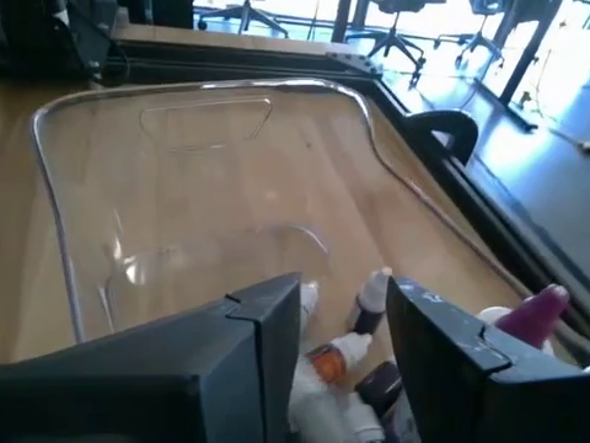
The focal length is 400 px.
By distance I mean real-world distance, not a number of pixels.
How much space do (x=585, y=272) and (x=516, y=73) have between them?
5.384ft

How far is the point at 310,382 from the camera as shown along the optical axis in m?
0.190

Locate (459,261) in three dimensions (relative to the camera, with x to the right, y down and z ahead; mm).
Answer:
(126, 31, 299)

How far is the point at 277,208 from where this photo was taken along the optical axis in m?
0.312

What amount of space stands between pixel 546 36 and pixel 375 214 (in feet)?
9.293

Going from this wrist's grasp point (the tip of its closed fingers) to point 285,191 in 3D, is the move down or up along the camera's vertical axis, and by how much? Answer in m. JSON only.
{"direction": "up", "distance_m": 0.043}

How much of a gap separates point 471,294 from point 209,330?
0.843 ft

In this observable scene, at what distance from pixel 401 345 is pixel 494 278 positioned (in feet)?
0.776

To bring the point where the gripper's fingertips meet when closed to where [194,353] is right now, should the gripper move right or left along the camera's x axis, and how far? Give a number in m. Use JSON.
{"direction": "left", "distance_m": 0.028}

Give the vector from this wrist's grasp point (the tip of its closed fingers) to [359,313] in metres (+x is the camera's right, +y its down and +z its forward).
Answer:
(0.023, 0.035, 0.121)

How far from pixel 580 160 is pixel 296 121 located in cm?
252.5

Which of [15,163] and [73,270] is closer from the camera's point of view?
[73,270]

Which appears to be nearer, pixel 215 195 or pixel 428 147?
pixel 215 195

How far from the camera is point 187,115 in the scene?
0.397m

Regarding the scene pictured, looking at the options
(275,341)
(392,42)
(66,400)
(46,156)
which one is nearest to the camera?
(66,400)

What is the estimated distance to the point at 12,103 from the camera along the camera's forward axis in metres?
0.363

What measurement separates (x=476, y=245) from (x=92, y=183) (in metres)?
0.300

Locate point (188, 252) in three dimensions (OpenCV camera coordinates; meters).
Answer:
(-0.070, 0.021, 0.266)

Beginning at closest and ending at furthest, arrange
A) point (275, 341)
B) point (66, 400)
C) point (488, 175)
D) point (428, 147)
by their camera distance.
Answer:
point (66, 400)
point (275, 341)
point (428, 147)
point (488, 175)

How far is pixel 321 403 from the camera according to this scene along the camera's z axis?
0.599 feet

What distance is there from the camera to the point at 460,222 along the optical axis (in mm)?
337

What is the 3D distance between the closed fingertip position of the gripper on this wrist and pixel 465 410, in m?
0.049

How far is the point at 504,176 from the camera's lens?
6.599 feet

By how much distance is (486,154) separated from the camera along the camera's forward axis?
215.9cm

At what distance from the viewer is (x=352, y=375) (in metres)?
0.216

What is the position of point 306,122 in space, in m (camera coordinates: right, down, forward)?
(0.013, -0.105, 0.423)

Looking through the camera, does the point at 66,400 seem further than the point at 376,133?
No
